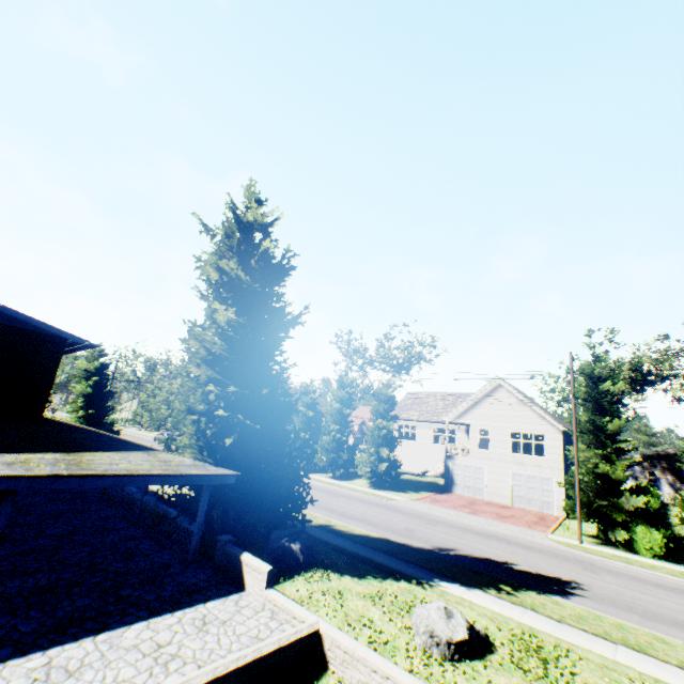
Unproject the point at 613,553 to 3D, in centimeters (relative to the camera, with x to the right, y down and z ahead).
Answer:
(1547, 1201, 1945)

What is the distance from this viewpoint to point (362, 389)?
197 feet

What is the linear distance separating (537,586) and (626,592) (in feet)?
13.0

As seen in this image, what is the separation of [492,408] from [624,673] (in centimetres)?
2561

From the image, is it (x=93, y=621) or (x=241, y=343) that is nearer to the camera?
(x=93, y=621)

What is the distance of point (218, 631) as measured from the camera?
801cm

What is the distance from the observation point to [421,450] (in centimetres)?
4144

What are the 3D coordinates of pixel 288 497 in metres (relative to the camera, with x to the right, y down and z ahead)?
(-2.43, 6.99, 15.38)

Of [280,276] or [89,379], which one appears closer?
[280,276]

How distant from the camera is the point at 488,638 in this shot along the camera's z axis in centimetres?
896

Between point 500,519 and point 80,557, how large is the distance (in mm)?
25356

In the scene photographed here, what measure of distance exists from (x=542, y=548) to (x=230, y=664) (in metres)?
18.7

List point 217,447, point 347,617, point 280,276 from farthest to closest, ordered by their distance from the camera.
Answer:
point 280,276, point 217,447, point 347,617

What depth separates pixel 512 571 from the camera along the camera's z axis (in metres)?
14.6

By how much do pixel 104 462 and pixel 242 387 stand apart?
581 cm

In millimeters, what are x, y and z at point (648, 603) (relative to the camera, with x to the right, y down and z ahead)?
(11590, 9891, 12945)

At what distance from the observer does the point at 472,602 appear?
1095 centimetres

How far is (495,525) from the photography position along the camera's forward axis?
75.5ft

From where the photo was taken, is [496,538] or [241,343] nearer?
[241,343]

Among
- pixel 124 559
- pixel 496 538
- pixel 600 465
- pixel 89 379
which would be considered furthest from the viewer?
pixel 89 379

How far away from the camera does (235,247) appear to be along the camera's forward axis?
46.0 feet

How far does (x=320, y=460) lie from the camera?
121ft

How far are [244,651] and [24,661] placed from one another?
401 centimetres
